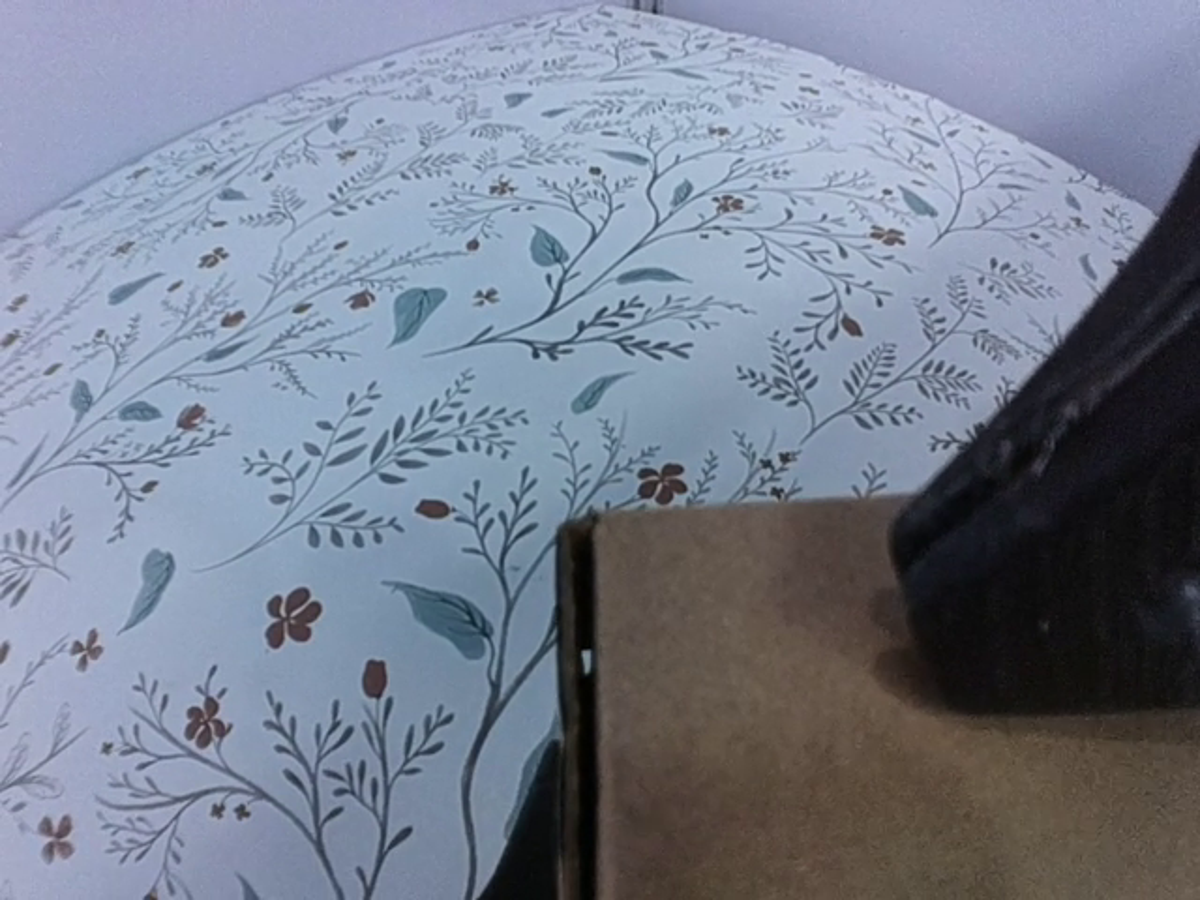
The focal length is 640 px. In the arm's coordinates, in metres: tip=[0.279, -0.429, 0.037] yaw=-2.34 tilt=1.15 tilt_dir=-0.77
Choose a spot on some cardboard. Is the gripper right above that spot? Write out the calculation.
Cardboard: pixel (764, 749)
Going straight down, the gripper lands at: (596, 771)
Error right in the picture ≈ 0.013 m
Error up in the picture ≈ -0.009 m, after correcting for the viewing angle (in raw pixels, the point is above the landing spot)
Picture right, in the arm's axes = (cos(yaw), sin(yaw)) = (cos(-2.34), sin(-2.34)) = (-0.696, -0.718)
Picture up, in the arm's axes = (-sin(yaw), cos(yaw)) = (0.718, -0.696)
Move = error right * picture right + error up * picture up = 0.013 * (-0.696, -0.718) + (-0.009) * (0.718, -0.696) = (-0.016, -0.003) m
New position = tip + move = (0.279, -0.429) + (-0.016, -0.003) = (0.263, -0.432) m
Length of the move = sqrt((-0.016)^2 + (-0.003)^2) = 0.016 m
Lined up (within 0.02 m)? 0.016 < 0.02, so yes
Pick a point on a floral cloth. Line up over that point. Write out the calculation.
Floral cloth: pixel (490, 285)
Going straight down, the gripper lands at: (596, 771)
Error right in the picture ≈ -0.041 m
Error up in the picture ≈ 0.176 m
Picture right, in the arm's axes = (cos(yaw), sin(yaw)) = (cos(-2.34), sin(-2.34)) = (-0.696, -0.718)
Picture up, in the arm's axes = (-sin(yaw), cos(yaw)) = (0.718, -0.696)
Move = error right * picture right + error up * picture up = -0.041 * (-0.696, -0.718) + 0.176 * (0.718, -0.696) = (0.155, -0.093) m
New position = tip + move = (0.279, -0.429) + (0.155, -0.093) = (0.434, -0.522) m
Length of the move = sqrt(0.155^2 + (-0.093)^2) = 0.181 m
Lined up before moving (within 0.02 m)? 0.181 >= 0.02, so no
